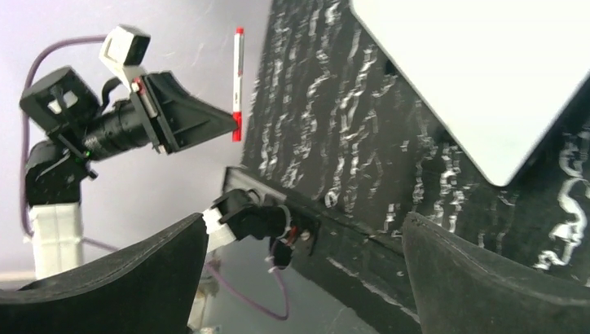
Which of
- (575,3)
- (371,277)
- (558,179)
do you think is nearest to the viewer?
(575,3)

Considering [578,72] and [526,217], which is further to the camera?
[526,217]

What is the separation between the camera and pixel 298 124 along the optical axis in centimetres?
73.0

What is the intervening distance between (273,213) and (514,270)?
0.599m

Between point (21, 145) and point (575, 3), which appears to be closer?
point (575, 3)

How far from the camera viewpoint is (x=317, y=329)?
61.2cm

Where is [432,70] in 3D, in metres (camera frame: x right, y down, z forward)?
(0.166, -0.116, 0.420)

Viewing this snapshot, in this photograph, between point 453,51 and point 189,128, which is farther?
point 189,128

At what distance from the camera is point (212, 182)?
0.960 m

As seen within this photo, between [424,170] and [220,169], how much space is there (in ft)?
2.032

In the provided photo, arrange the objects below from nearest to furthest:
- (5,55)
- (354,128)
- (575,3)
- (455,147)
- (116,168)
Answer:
(575,3) → (455,147) → (354,128) → (5,55) → (116,168)

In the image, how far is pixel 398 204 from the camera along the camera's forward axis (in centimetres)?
50.5

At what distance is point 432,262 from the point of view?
11.0 cm

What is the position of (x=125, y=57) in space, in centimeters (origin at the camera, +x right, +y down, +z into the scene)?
(-19.6, -12.7, 41.8)

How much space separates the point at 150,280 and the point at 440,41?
1.297ft

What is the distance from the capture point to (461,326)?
8.9 centimetres

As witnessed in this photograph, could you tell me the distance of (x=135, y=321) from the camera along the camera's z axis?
8.7 cm

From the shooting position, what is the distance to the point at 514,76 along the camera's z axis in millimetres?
315

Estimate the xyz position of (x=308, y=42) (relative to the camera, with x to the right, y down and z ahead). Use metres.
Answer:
(0.029, -0.258, 0.737)

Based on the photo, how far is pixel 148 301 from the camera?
9.3 cm

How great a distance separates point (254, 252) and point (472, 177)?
539 mm

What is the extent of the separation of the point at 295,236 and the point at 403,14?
43.5 cm

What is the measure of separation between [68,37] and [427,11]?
0.689 metres
